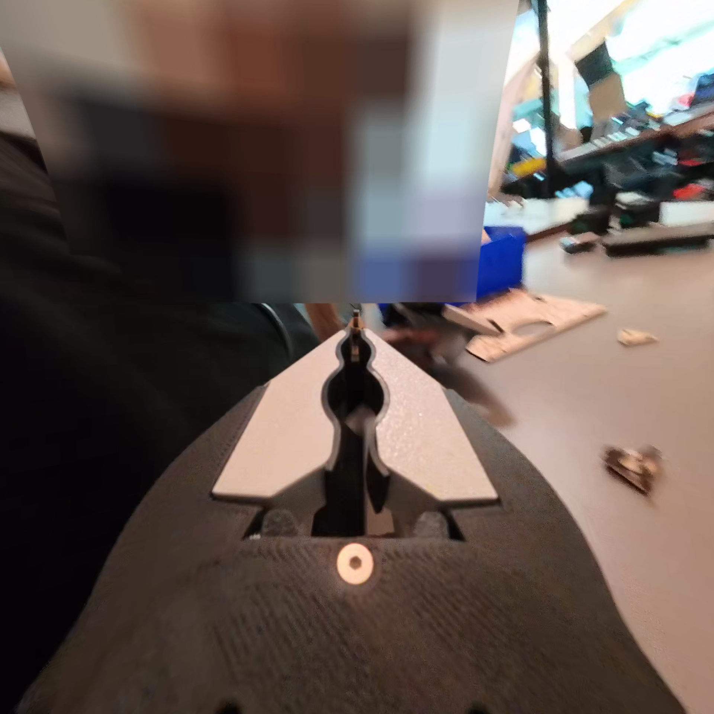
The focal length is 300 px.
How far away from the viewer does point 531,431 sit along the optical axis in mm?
269

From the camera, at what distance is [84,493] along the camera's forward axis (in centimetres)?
13.9

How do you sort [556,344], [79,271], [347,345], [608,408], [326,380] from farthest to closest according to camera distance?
[556,344]
[608,408]
[79,271]
[347,345]
[326,380]

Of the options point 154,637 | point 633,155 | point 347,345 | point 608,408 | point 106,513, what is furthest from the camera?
point 633,155

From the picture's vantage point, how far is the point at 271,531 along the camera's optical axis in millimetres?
57

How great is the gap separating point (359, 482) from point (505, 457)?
0.23 meters

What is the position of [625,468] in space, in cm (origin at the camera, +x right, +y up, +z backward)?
(18.4, -7.6, -20.5)

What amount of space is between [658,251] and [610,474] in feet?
1.64

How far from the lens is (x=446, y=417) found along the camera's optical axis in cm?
8.4

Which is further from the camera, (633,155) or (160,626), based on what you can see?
(633,155)

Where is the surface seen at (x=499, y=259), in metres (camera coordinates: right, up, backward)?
(0.264, 0.181, -0.552)

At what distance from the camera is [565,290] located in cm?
49.0

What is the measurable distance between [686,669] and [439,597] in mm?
183

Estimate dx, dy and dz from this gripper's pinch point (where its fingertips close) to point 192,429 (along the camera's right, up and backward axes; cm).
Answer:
(-10.3, -6.0, -3.6)

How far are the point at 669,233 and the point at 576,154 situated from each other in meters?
2.78

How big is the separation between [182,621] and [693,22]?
7.39 metres

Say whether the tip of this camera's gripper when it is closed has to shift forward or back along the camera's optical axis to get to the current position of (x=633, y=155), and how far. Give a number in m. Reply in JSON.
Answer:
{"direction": "forward", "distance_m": 1.817}

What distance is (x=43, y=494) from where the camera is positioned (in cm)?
12.8

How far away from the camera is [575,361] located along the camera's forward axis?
1.088 ft

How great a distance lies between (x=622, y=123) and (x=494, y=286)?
2.91 m

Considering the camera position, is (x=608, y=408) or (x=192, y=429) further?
(x=608, y=408)

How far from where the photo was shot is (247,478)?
68 millimetres

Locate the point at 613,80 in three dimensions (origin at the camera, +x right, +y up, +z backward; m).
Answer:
(1.695, 1.831, -1.981)

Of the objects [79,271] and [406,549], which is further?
[79,271]

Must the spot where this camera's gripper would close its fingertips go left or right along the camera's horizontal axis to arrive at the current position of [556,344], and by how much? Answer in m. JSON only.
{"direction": "right", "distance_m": 0.249}

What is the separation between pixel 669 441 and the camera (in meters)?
0.22

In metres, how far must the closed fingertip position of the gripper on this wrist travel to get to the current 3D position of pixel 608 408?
0.25
